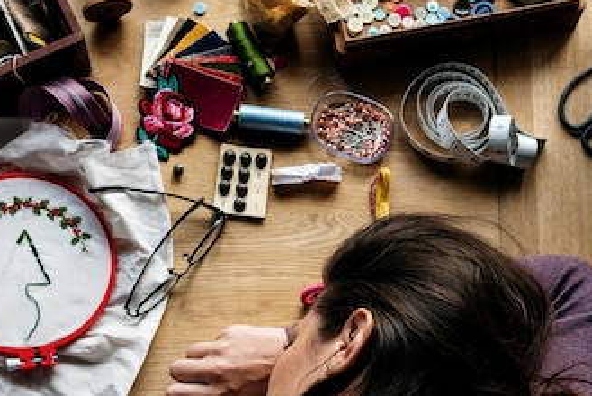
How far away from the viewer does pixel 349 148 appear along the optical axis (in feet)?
4.75

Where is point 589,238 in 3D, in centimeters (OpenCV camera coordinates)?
(40, 6, 145)

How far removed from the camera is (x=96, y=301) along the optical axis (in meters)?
1.36

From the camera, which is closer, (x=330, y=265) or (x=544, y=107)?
(x=330, y=265)

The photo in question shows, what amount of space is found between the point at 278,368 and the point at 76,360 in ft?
1.15

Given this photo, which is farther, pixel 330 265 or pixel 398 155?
pixel 398 155

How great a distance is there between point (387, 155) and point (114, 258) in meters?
0.40

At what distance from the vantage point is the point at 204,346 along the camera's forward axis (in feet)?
4.37

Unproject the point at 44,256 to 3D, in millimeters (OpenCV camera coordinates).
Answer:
(-336, 78, 1361)

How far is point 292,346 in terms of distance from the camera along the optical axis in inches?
44.0

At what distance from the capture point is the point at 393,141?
1460mm

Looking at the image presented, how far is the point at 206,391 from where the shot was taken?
1.31 metres

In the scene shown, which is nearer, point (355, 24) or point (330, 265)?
point (330, 265)

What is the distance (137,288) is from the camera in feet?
4.51

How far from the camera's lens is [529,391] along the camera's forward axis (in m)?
1.12

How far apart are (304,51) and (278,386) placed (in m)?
0.56

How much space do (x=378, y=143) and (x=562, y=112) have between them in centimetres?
26

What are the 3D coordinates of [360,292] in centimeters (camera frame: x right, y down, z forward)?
(7, 10, 108)

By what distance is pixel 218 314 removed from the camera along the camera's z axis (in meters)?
1.40

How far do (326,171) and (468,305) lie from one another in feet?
1.35

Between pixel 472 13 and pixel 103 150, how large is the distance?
55cm
